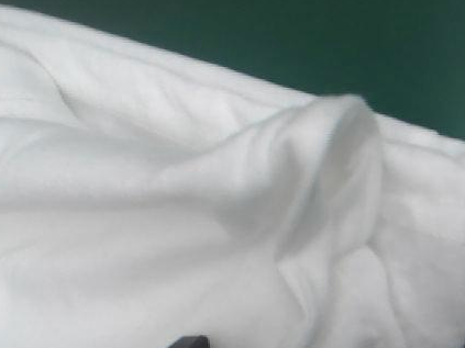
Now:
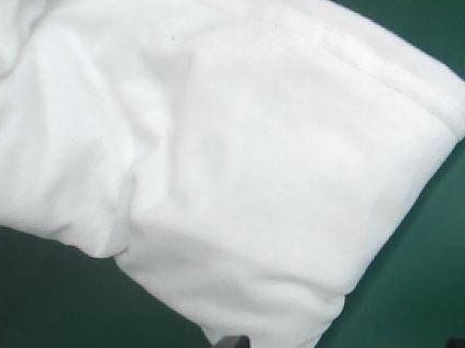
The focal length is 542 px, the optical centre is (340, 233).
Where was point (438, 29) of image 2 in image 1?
out of view
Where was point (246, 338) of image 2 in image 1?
on the gripper
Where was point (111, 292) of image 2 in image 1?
out of view
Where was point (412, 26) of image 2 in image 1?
out of view
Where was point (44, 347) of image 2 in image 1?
out of view
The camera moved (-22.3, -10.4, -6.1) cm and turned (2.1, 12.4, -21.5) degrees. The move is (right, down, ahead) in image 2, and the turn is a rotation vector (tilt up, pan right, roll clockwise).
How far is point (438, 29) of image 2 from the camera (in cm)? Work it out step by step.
Same point in image 1: out of view, so can't triangulate
Depth ≈ 24.0 cm
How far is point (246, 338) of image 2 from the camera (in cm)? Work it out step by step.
Same point in image 1: it moves with the camera, so can't triangulate
Depth ≈ 11.6 cm
